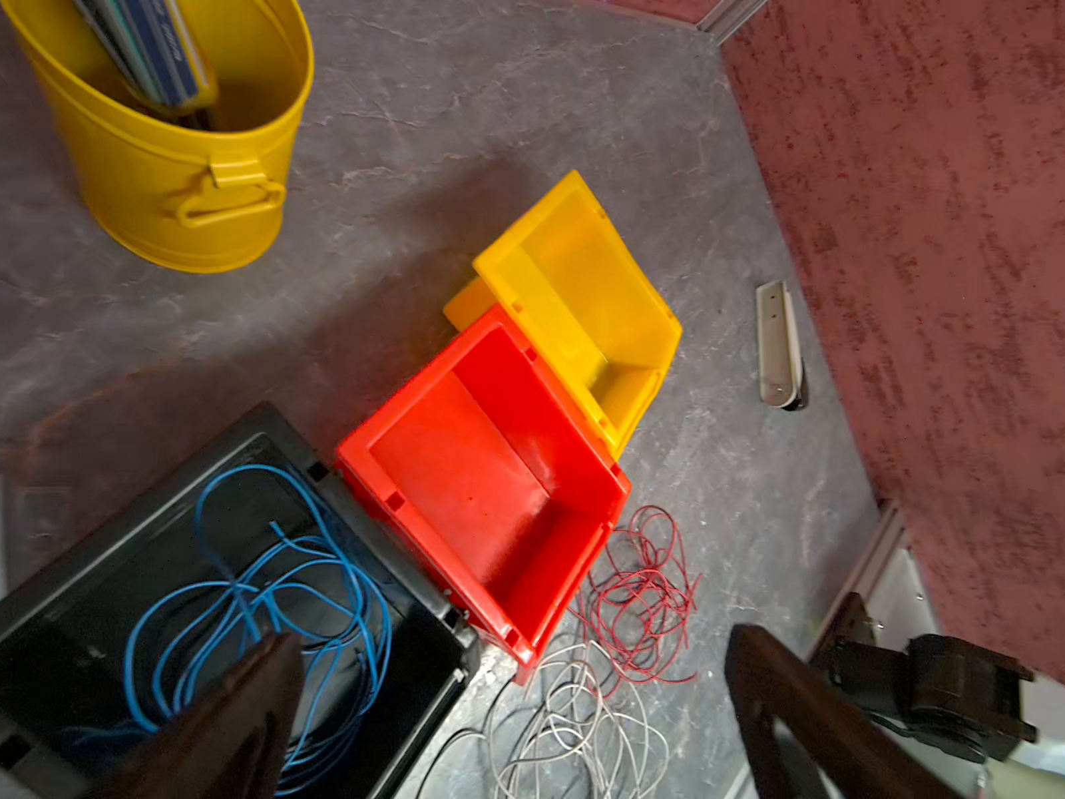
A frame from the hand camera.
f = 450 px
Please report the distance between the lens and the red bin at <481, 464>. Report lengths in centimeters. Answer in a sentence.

From where the picture was taken, the red bin at <481, 464> is about 31.8 cm away.

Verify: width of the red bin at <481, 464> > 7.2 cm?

yes

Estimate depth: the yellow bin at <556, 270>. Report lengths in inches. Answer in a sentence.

The distance between the lens and the yellow bin at <556, 270> is 14.6 in.

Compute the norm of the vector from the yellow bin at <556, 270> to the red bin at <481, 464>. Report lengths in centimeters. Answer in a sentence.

From the yellow bin at <556, 270> to the red bin at <481, 464> it is 16.3 cm.

